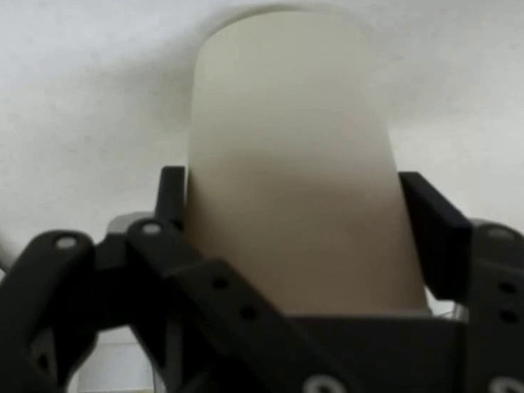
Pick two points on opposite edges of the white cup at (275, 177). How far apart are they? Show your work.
Real size ≈ 5.5 cm
Edges: (190, 195), (392, 154)
Apparent size = √((392 - 190)² + (195 - 154)²) = 206 px
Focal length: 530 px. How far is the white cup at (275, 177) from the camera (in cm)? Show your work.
Depth = focal length × real size / apparent size = 530 × 5.5 / 206 = 14.2 cm
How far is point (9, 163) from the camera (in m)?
0.249
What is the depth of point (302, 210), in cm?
12.4
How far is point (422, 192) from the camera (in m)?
0.147
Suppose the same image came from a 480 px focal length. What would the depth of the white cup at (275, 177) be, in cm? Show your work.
Depth = focal length × real size / apparent size = 480 × 5.5 / 206 = 12.8 cm
